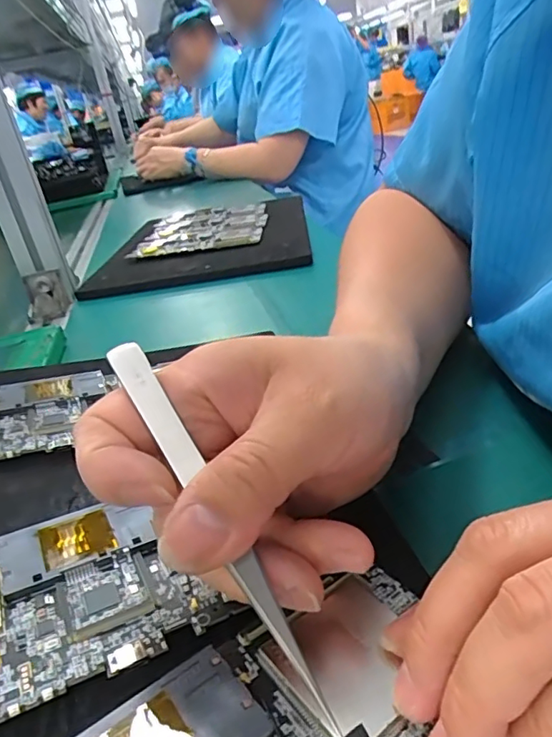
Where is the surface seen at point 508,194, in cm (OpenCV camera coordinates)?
(11.0, -8.2, 25.2)

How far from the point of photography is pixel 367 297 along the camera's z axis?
256mm

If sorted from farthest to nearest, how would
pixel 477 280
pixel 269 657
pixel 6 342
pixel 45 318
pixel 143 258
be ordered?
pixel 143 258
pixel 45 318
pixel 6 342
pixel 477 280
pixel 269 657

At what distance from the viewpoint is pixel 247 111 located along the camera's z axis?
1.152m

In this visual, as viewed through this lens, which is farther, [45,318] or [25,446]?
[45,318]

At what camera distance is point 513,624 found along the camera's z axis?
11.4 cm

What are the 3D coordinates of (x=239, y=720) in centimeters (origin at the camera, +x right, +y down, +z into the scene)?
(-1.0, 9.2, 13.9)

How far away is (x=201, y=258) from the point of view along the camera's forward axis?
577 mm

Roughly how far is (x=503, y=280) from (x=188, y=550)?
0.718 ft

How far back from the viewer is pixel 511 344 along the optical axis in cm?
24.5

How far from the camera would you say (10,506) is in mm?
235

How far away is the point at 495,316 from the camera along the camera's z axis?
29.1cm

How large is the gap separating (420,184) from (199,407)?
9.32 inches

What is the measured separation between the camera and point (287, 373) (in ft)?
0.546

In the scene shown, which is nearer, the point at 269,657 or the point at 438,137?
the point at 269,657

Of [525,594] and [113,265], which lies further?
[113,265]

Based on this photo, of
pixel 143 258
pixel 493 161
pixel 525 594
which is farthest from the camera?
pixel 143 258

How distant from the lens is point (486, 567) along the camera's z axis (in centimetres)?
12.8

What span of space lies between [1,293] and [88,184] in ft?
1.189

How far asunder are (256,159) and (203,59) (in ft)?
3.264

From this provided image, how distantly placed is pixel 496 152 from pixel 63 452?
24.8 centimetres

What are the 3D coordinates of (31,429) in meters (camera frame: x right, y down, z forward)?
(-0.126, 0.031, 0.273)

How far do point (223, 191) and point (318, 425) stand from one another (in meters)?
1.021
